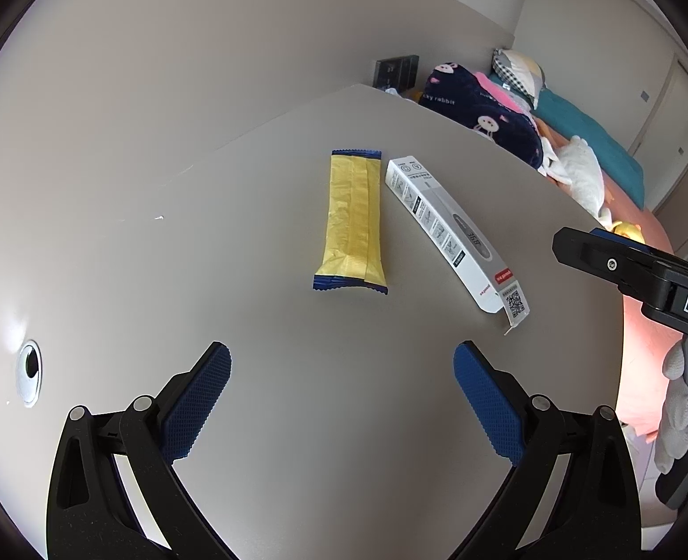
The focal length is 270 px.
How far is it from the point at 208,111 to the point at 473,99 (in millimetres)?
509

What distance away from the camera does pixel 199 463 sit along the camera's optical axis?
11.6cm

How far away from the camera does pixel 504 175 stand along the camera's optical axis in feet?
0.91

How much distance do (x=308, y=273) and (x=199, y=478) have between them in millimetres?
154

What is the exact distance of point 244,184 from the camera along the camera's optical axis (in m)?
0.23

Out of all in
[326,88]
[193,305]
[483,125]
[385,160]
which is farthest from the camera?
[483,125]

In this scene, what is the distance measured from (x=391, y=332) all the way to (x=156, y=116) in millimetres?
264

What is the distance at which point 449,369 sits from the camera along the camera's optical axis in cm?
16.0

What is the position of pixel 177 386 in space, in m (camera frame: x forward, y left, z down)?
(0.073, 0.055, 0.035)

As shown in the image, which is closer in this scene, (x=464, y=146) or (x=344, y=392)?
(x=344, y=392)

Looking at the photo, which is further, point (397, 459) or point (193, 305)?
point (193, 305)

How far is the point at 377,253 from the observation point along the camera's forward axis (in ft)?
0.59

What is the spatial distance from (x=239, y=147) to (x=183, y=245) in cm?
13.4

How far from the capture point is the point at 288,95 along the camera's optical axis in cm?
28.1

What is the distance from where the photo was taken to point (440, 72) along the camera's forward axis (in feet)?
1.43

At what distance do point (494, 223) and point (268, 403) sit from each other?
0.797ft

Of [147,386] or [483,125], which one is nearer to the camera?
[147,386]

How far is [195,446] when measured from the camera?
12.1 cm

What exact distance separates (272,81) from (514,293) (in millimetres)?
323

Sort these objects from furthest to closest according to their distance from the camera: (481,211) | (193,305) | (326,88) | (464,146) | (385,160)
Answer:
(326,88) → (464,146) → (385,160) → (481,211) → (193,305)

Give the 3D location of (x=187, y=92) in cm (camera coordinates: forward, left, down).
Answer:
(17.6, 14.4, -17.0)

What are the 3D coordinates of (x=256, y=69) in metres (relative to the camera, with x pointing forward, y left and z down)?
(0.217, 0.094, -0.224)

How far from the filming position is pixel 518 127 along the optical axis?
1.355 ft
